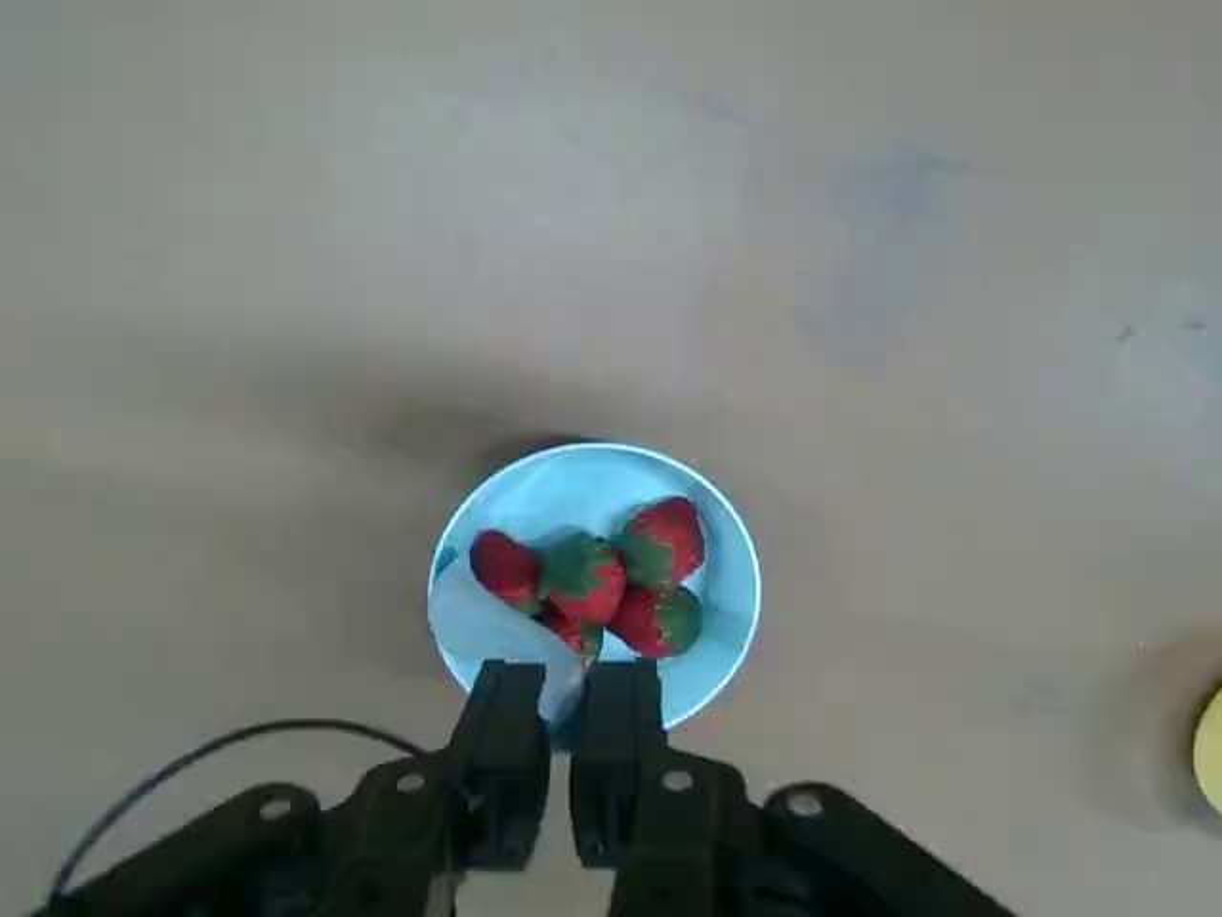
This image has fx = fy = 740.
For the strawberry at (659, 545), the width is 31 millimeters.
